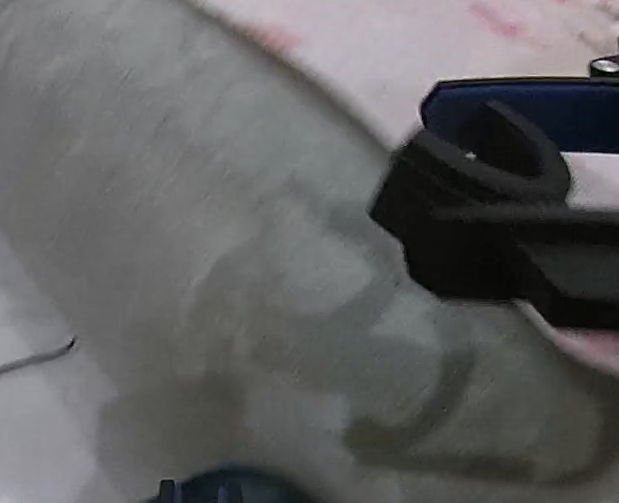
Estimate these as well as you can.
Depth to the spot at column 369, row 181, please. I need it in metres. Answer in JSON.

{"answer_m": 0.184}

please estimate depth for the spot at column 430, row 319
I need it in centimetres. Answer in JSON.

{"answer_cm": 17.7}

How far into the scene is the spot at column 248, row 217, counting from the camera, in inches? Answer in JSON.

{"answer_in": 8.1}

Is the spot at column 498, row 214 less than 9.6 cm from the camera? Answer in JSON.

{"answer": true}

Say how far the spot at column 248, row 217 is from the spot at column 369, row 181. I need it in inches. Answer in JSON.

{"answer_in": 2.0}

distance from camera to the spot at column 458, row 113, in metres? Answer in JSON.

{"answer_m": 0.116}

